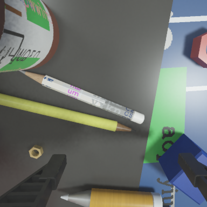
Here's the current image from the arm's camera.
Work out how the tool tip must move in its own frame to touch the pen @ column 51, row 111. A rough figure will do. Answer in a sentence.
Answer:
The displacement from the fingertips to the pen @ column 51, row 111 in the end-effector frame is 6 centimetres left, 3 centimetres up and 3 centimetres forward.
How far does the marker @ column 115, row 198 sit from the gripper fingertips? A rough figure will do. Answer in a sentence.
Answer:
The marker @ column 115, row 198 lies roughly 5 centimetres from the fingertips.
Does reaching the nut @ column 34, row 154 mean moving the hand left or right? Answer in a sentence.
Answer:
Measured against the claw, the nut @ column 34, row 154 lies left.
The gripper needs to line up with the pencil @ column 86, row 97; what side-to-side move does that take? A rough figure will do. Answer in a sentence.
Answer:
To line the gripper up with the pencil @ column 86, row 97, it needs to move 3 centimetres left.
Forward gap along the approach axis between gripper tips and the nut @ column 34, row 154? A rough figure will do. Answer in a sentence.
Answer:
Depth-wise, along the approach, the nut @ column 34, row 154 lies in front of the fingers by 3 centimetres.
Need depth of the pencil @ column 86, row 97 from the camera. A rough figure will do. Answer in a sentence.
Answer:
The pencil @ column 86, row 97 has a depth from the camera of 14 centimetres.
